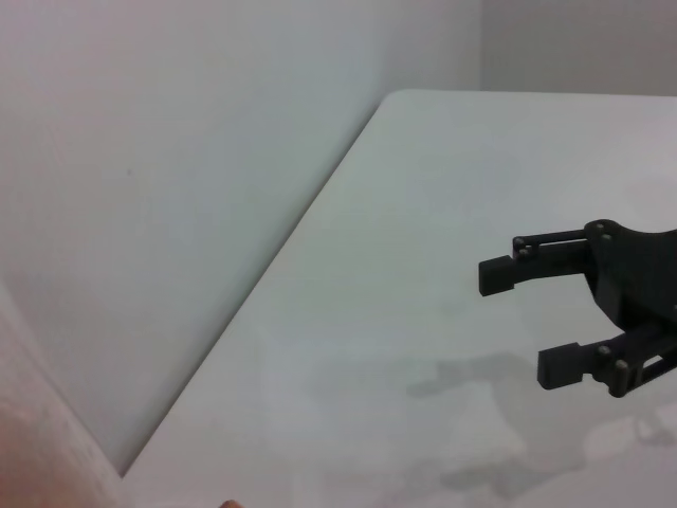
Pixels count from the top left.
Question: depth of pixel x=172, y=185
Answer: around 408 mm

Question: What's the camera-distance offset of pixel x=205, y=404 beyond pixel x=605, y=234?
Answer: around 127 mm

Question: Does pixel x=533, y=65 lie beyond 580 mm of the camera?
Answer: yes

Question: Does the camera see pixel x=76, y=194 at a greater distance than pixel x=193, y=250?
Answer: no

